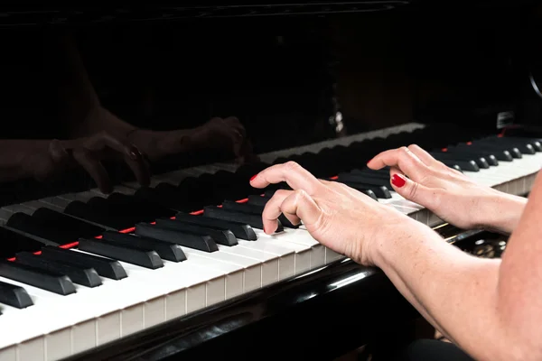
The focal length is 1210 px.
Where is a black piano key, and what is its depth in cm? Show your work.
Pixel: (87, 262)
Opposite edges: (42, 249), (126, 273)
Size in the image = √((126 − 42)² + (273 − 249)²) = 87 px
Real size ≈ 7.9 cm
Distance = focal length × real size ÷ size in the image = 1210 × 7.9 ÷ 87 = 109.9 cm
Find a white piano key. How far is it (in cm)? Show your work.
Pixel: (234, 260)
Opposite edges: (181, 247), (261, 277)
Size in the image = √((261 − 181)² + (277 − 247)²) = 85 px
Real size ≈ 7.9 cm
Distance = focal length × real size ÷ size in the image = 1210 × 7.9 ÷ 85 = 112.5 cm
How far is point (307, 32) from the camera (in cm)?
147.0
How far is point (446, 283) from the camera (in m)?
1.03
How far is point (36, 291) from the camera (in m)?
1.04
